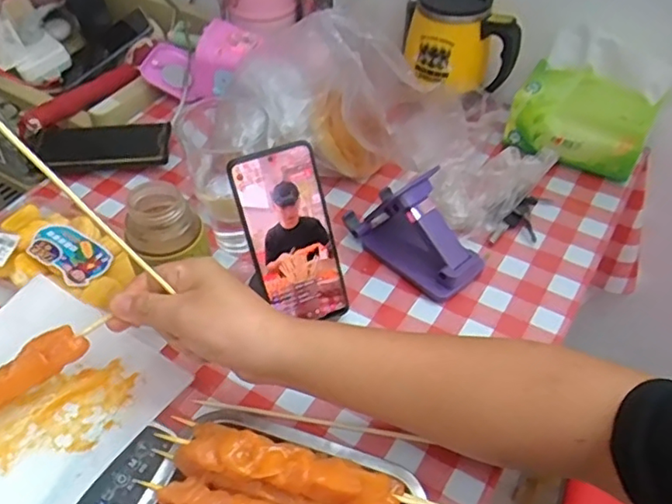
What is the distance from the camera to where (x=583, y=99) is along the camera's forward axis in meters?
0.65

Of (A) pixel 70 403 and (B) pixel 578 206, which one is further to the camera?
(B) pixel 578 206

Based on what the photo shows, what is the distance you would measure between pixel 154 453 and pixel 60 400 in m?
0.09

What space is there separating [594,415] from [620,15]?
1.300 feet

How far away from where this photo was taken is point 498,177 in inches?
22.83

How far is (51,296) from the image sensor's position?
20.22 inches

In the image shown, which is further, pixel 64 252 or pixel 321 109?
pixel 321 109

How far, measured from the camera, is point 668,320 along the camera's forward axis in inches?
31.63

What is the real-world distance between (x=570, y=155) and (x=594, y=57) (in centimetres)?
10.0

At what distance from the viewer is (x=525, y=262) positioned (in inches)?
23.92

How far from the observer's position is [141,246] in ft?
1.58

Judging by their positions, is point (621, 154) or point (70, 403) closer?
point (70, 403)

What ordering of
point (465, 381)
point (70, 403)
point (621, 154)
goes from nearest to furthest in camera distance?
point (465, 381) → point (70, 403) → point (621, 154)

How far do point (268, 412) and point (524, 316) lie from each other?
0.26 metres

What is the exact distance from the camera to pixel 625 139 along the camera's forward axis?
25.06 inches

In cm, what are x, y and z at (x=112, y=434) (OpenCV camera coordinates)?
(-17.1, 14.1, 43.2)

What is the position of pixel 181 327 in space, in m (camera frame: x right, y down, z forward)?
(-0.110, 0.055, 0.410)

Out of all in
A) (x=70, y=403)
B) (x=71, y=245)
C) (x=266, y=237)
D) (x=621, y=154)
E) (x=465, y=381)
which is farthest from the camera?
(x=621, y=154)

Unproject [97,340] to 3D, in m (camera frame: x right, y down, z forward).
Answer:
(-0.205, 0.078, 0.495)

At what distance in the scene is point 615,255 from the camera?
2.545 feet

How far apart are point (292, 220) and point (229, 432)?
7.61 inches

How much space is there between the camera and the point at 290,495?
405 millimetres

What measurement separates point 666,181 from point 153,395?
24.25 inches
